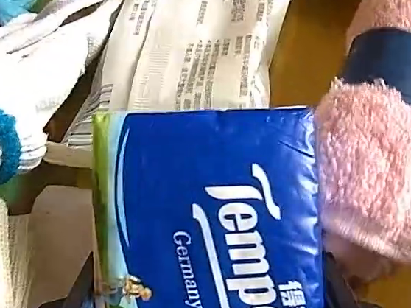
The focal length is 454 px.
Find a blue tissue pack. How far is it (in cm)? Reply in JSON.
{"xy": [213, 253], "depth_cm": 9.5}
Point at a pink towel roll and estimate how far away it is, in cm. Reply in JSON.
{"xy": [397, 128], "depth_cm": 11.8}
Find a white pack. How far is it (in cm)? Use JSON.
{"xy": [198, 47], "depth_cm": 15.2}
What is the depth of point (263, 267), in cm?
9.4
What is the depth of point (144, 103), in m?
0.14
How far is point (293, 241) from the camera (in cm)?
9.6
